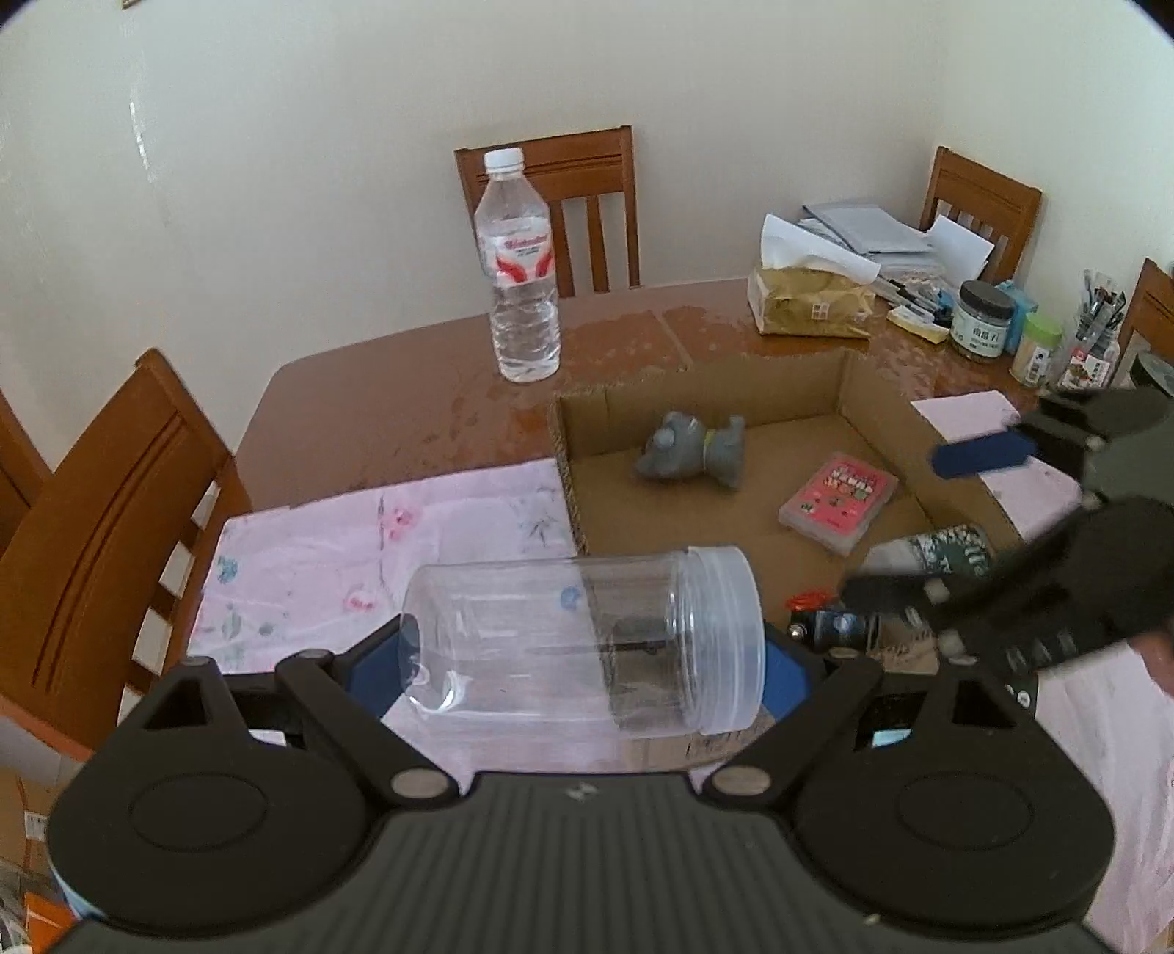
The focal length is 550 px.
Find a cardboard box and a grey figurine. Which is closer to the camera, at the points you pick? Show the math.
Cardboard box: pixel (805, 409), depth ≈ 42.3 cm
Grey figurine: pixel (679, 452), depth ≈ 35.9 cm
Compare the depths: 35.9 < 42.3
Closer: grey figurine
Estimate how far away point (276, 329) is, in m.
1.177
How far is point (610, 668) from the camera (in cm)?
12.6
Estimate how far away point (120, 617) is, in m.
0.342
